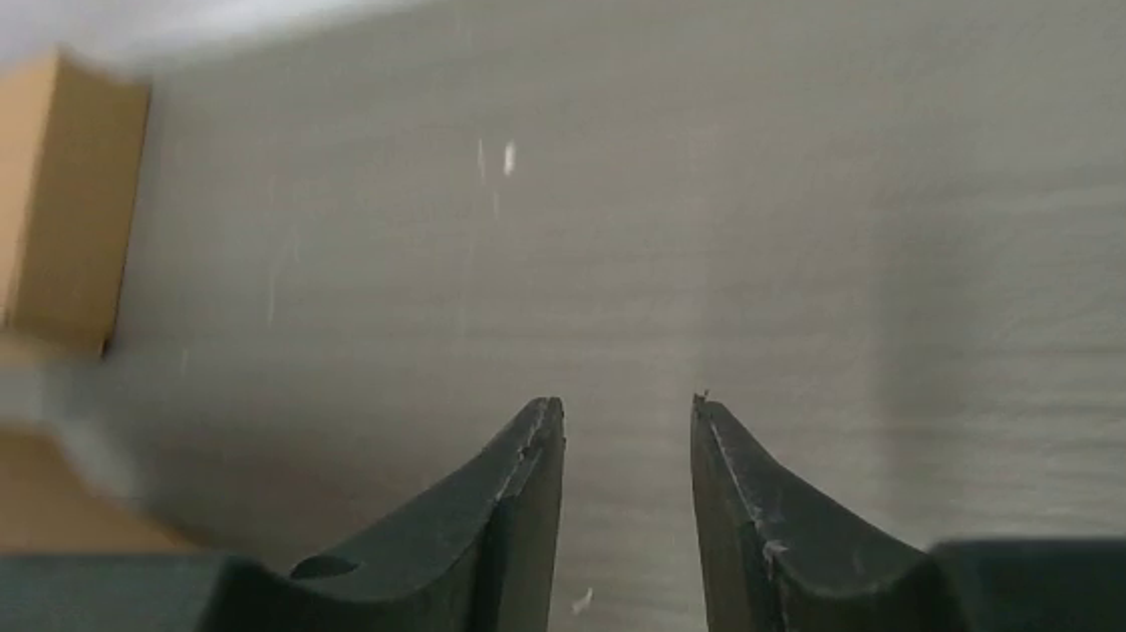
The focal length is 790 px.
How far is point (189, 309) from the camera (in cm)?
49.1
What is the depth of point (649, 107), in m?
0.349
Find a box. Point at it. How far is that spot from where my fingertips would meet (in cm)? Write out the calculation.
Where the fingertips would meet: pixel (619, 410), depth ≈ 14.9 cm
Box: pixel (73, 125), depth ≈ 50.8 cm
Forward = object depth - fingertip depth = 50.8 - 14.9 = 35.9 cm
Right of the fingertips ≈ -36.2 cm
Down from the fingertips ≈ -14.2 cm
Total distance = √(forward² + right² + down²) = √(35.9² + (-36.2)² + (-14.2)²) = 52.9 cm
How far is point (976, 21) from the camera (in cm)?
28.6
